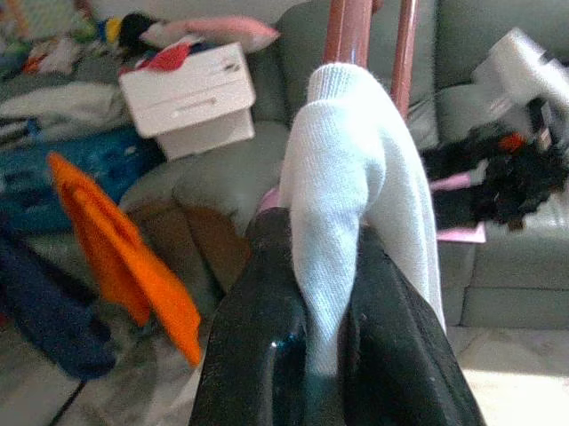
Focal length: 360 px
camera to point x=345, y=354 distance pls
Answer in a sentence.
Point x=345, y=354 sits 6.2 centimeters from the camera.
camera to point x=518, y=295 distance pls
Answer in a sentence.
Point x=518, y=295 sits 89.7 centimeters from the camera.
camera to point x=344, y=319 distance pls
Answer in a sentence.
Point x=344, y=319 sits 6.2 centimeters from the camera.
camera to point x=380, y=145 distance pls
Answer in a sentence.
Point x=380, y=145 sits 7.4 centimeters from the camera.
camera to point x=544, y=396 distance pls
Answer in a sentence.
Point x=544, y=396 sits 85.9 centimeters from the camera.
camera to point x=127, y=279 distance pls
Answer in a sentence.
Point x=127, y=279 sits 82.1 centimeters from the camera.
